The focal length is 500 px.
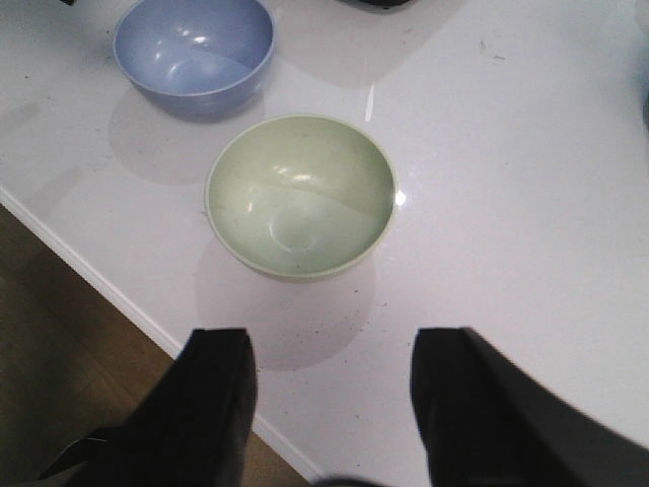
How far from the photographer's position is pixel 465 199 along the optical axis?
0.412 m

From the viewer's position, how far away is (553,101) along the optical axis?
464 millimetres

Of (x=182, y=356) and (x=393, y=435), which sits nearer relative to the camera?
(x=182, y=356)

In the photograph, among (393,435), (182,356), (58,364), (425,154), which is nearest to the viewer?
(182,356)

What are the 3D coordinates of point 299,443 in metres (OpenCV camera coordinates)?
(-0.014, 0.137, 0.325)

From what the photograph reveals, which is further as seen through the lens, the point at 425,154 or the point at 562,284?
the point at 425,154

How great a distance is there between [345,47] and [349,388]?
32.6 cm

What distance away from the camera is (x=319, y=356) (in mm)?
350

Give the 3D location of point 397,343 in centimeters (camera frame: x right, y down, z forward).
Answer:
(5.4, 7.9, 35.5)

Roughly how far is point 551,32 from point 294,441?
0.456 meters

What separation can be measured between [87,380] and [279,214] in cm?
84.2

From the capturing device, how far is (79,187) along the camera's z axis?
1.355 ft

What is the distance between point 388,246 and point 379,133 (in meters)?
0.112

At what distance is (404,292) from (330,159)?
0.116 m

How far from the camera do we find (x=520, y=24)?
512 millimetres

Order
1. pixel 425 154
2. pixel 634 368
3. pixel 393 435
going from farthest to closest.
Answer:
1. pixel 425 154
2. pixel 634 368
3. pixel 393 435

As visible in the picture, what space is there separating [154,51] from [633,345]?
46.3 centimetres

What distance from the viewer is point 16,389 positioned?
101.8 cm

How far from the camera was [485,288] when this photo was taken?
37.6 cm

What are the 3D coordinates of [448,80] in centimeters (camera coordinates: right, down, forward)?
(12.1, -14.3, 47.5)

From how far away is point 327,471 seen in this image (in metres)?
0.317

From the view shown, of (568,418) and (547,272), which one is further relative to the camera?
(547,272)

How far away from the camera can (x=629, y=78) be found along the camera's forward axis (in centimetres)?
48.0
